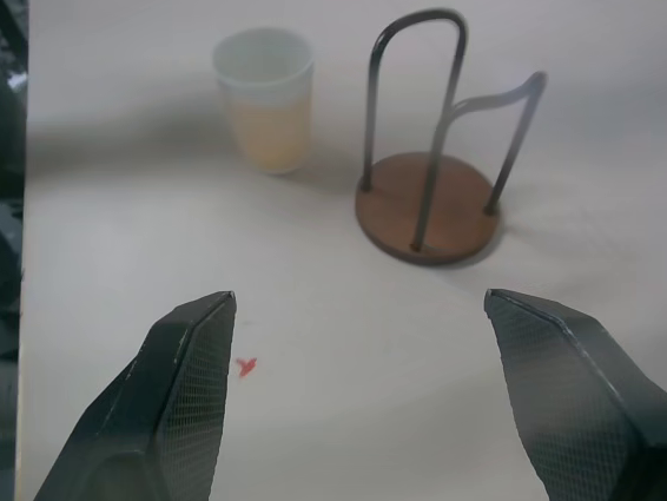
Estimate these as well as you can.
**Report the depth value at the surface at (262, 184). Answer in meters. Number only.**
0.362

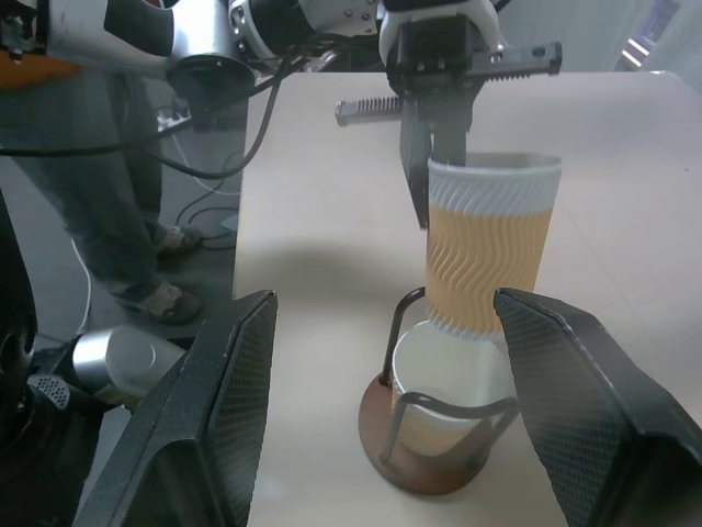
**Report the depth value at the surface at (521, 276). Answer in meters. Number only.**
0.203

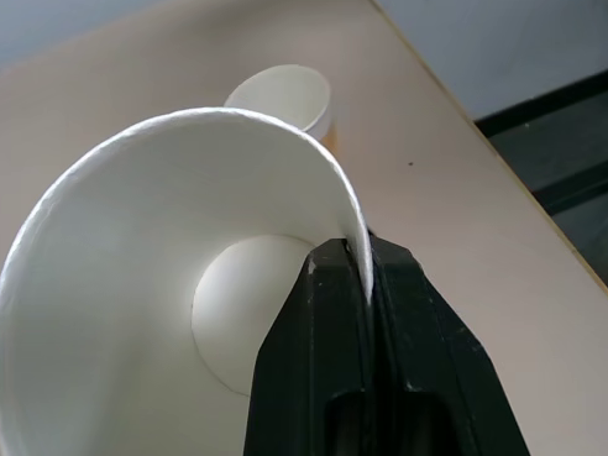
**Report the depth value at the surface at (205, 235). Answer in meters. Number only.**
0.138

